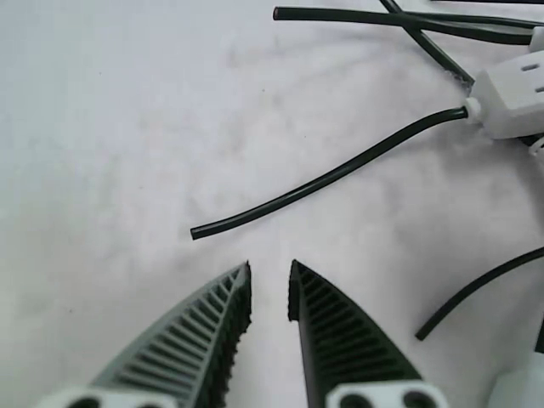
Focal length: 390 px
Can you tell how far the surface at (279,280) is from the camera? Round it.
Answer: Roughly 15 cm.
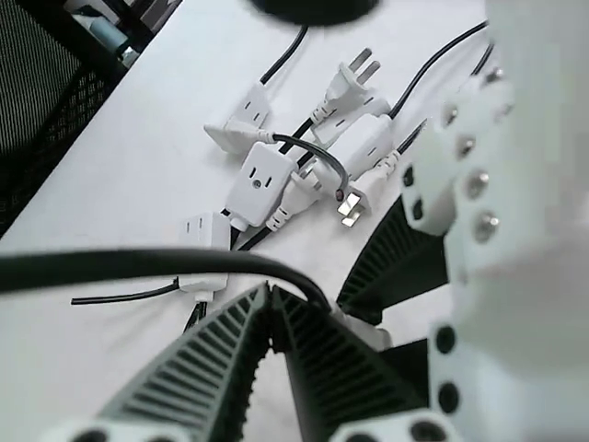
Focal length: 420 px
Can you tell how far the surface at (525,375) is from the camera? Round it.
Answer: Roughly 6 cm.
